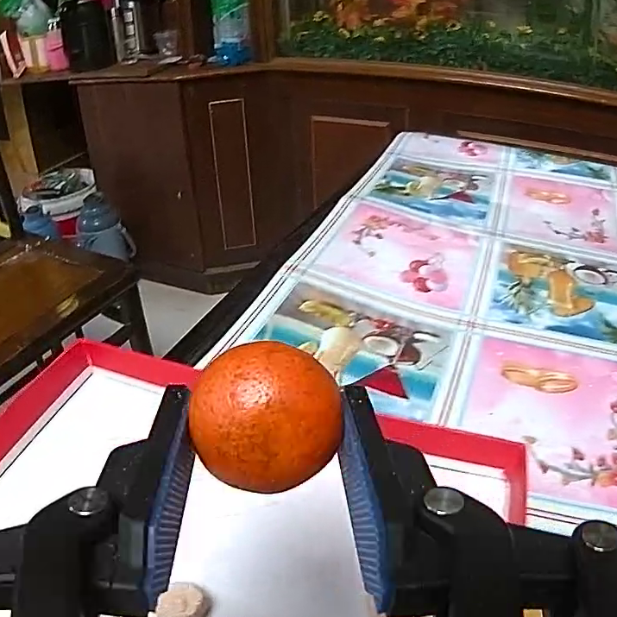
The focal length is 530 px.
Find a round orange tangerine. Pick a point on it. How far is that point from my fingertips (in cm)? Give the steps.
Where the fingertips would meet: at (264, 401), depth ~ 13.1 cm
Round orange tangerine: at (266, 417), depth ~ 10.0 cm
Ahead = object depth - fingertip depth = 10.0 - 13.1 = -3.1 cm
Right of the fingertips ~ 0.0 cm
Down from the fingertips ~ -0.5 cm
Straight-line distance = sqrt(ahead**2 + right**2 + down**2) = sqrt((-3.1)**2 + 0.0**2 + (-0.5)**2) = 3.1 cm
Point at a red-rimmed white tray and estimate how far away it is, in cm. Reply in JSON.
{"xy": [454, 440], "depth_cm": 24.2}
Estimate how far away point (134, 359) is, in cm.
30.4
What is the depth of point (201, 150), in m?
1.541
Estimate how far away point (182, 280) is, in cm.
177.4
